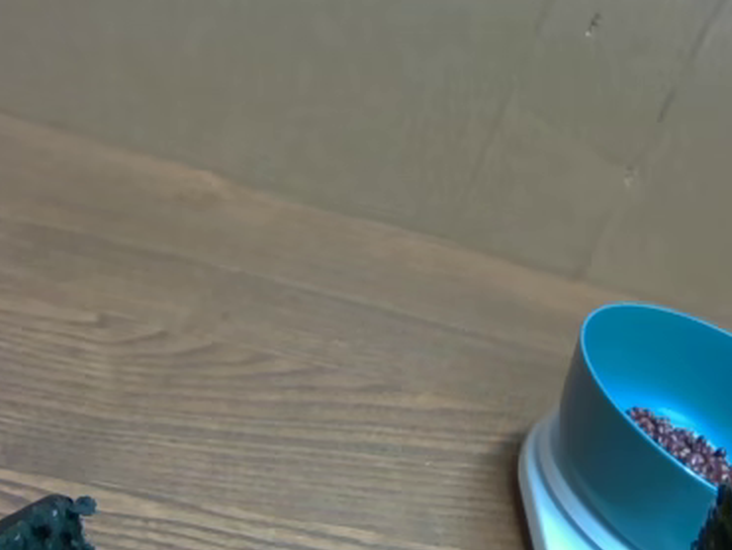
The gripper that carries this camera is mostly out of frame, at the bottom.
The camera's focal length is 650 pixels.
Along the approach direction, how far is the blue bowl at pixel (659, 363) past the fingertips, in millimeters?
The approach-axis offset between the TCP and the blue bowl at pixel (659, 363) is 269 mm.

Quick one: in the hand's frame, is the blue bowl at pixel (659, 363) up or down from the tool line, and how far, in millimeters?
In gripper coordinates, the vertical correction needed to align with the blue bowl at pixel (659, 363) is 133 mm down.

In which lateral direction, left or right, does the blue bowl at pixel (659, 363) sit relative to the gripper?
To grasp the blue bowl at pixel (659, 363), the jaws have to slide right.

